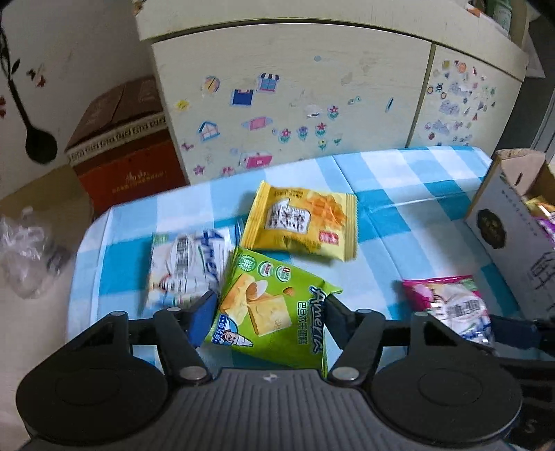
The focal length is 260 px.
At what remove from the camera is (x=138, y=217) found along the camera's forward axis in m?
0.229

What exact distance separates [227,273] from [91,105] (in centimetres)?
56.3

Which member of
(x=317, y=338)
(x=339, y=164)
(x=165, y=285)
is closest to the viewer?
(x=317, y=338)

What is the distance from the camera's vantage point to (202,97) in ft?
0.608

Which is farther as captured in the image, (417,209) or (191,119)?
(417,209)

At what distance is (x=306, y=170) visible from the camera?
251 millimetres

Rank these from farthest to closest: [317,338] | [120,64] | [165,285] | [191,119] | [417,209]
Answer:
[120,64] → [417,209] → [191,119] → [165,285] → [317,338]

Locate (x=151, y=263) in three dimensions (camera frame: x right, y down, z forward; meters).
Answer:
(-0.088, 0.020, 0.176)

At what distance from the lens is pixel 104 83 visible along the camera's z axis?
18.85 inches

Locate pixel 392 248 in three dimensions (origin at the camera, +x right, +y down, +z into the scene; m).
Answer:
(0.099, 0.009, 0.193)

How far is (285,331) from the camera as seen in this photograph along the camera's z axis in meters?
0.131

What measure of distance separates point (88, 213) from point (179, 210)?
2.011 feet

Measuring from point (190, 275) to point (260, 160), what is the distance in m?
0.139

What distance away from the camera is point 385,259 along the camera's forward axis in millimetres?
188

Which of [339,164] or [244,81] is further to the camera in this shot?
[339,164]

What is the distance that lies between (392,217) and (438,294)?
0.087 m

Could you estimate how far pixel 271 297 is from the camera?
14.2 cm

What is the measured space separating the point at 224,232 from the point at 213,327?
81 mm

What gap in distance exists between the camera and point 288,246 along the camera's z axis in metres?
0.186

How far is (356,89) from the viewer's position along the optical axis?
209mm

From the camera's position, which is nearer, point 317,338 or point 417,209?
point 317,338

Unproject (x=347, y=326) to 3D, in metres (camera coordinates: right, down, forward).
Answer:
(0.033, 0.039, 0.104)

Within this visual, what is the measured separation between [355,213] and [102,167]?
405 mm
